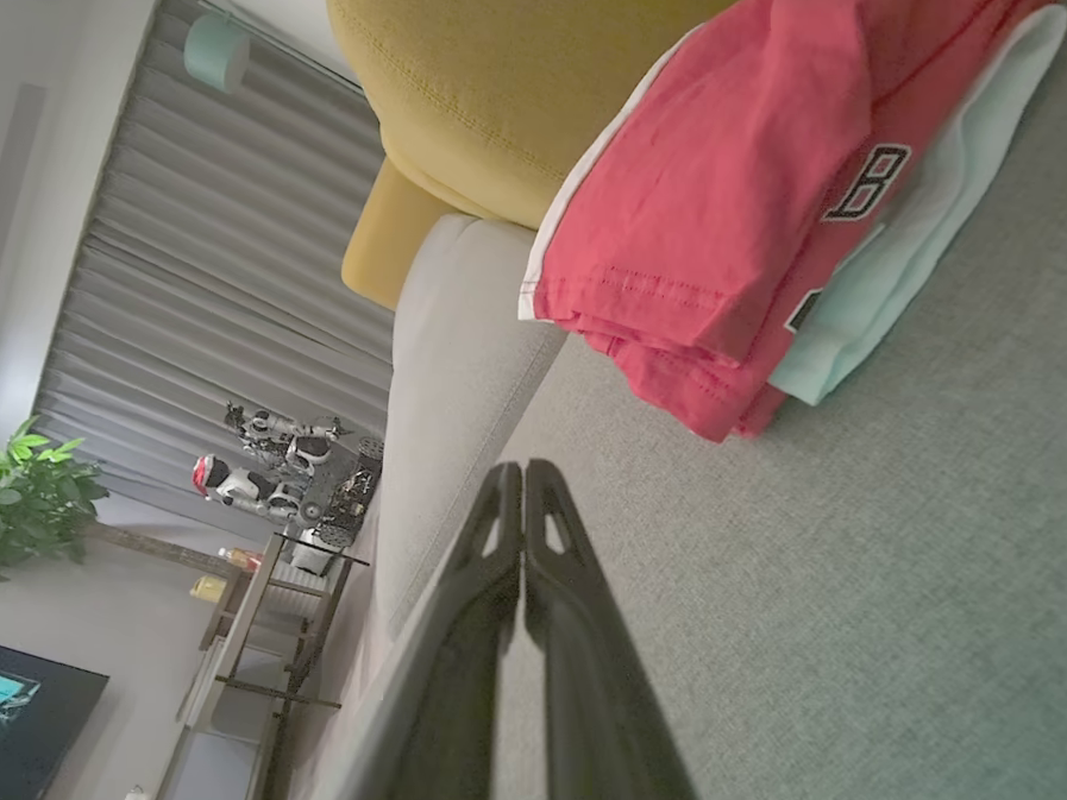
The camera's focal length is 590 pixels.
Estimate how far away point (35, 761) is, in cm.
222.5
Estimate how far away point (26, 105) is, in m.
2.824
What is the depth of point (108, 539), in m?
3.363
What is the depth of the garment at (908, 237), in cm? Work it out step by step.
Real size ≈ 12.4 cm
Edge pixels: (792, 396), (1066, 24)
Size in the image = √((1066 − 792)² + (396 − 24)²) = 462 px
Depth = focal length × real size / size in the image = 590 × 12.4 / 462 = 15.8 cm
